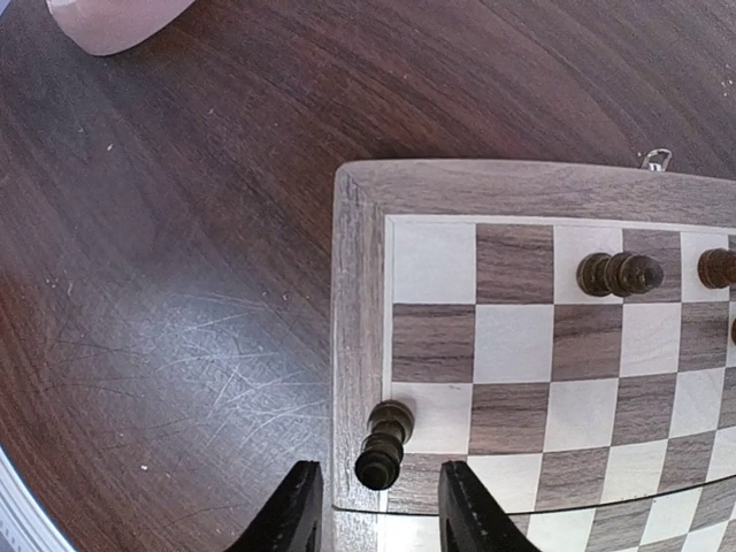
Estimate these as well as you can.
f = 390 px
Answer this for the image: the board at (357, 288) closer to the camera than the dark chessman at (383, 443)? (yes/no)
No

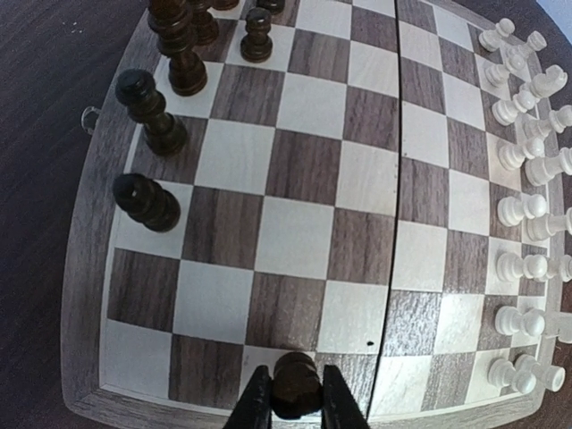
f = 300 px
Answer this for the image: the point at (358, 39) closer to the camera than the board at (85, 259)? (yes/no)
No

